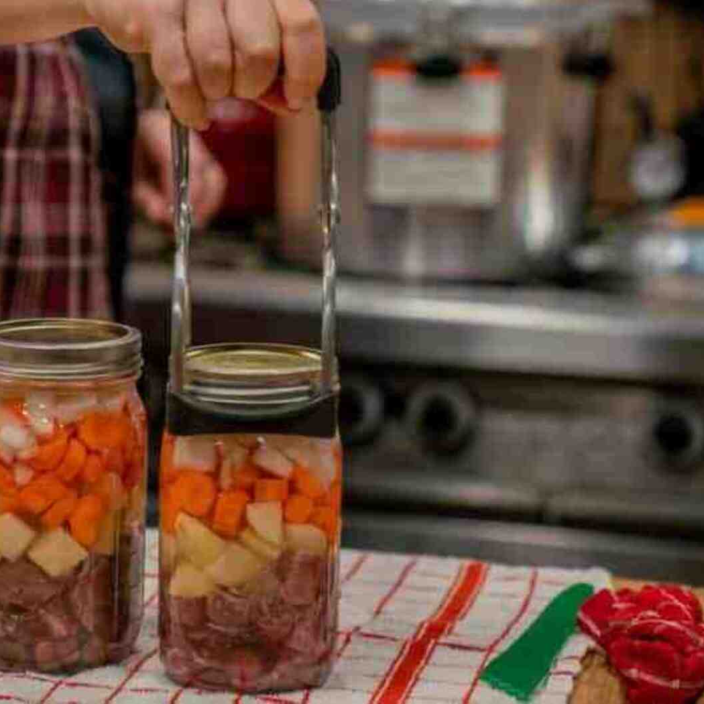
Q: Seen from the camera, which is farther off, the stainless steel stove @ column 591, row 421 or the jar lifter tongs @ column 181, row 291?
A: The stainless steel stove.
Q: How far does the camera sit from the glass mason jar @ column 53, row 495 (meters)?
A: 1.54 meters.
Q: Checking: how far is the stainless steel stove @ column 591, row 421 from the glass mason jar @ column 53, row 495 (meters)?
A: 1.03 meters.
